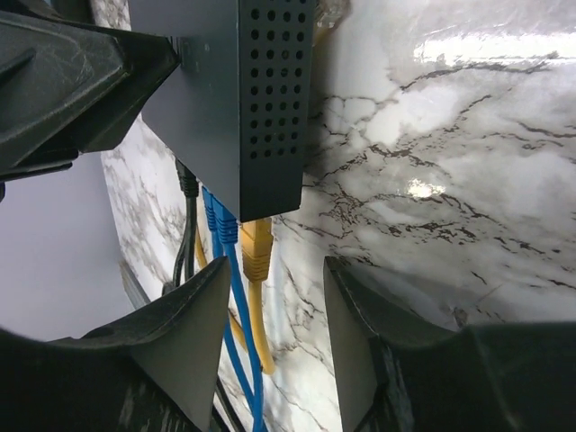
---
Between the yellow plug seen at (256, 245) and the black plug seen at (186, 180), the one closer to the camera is the yellow plug.
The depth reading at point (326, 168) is 140 millimetres.
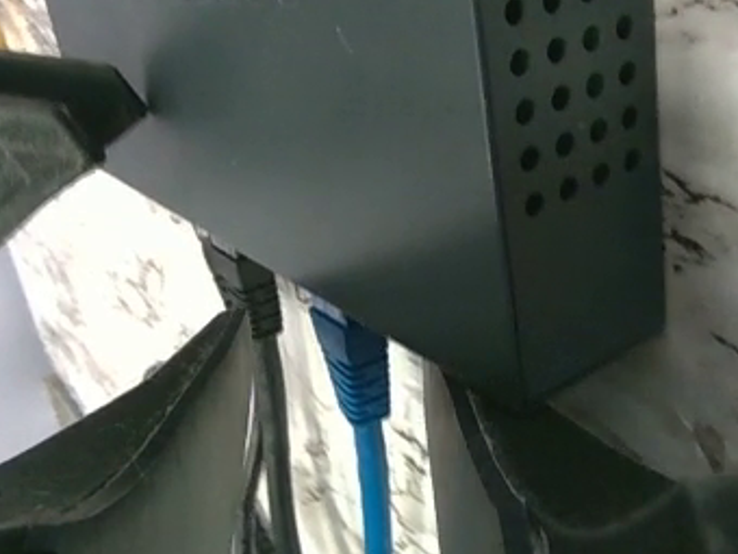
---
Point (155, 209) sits 276 millimetres from the camera.
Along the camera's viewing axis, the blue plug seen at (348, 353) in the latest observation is 147 millimetres out.
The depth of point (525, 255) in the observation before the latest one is 88 millimetres.
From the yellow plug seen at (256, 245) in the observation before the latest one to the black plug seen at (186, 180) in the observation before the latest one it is 92 millimetres.
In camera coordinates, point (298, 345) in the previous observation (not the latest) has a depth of 194 millimetres.
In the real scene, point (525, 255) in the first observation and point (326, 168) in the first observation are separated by 74 millimetres, point to point.
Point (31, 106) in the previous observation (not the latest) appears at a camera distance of 131 millimetres.
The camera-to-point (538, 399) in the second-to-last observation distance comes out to 29 millimetres.
